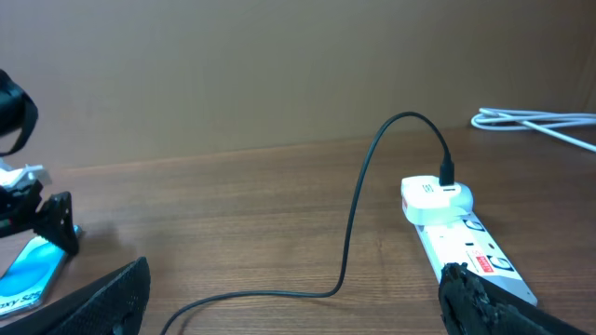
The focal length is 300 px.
Relative to my fingertips, how far to the side is the phone?
1: 33 centimeters to the right 2: 33 centimeters to the left
Answer: 2
tcp to the phone along the approach axis, how far
1: 32 centimeters 2: 20 centimeters
Answer: 2
